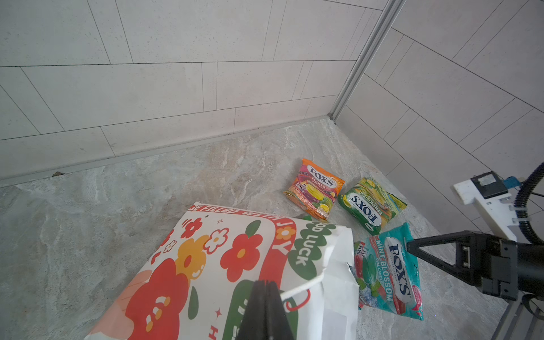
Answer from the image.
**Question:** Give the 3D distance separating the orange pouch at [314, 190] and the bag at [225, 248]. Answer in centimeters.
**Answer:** 39.0 cm

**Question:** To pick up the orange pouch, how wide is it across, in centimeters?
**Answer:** 12.1 cm

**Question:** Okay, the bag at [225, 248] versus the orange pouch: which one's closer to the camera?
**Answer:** The bag

